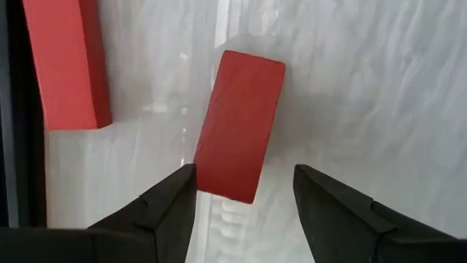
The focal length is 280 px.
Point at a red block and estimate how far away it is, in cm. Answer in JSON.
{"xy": [239, 125], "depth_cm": 11.4}
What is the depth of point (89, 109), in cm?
12.8
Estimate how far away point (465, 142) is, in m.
0.122
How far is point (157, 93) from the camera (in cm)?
13.9
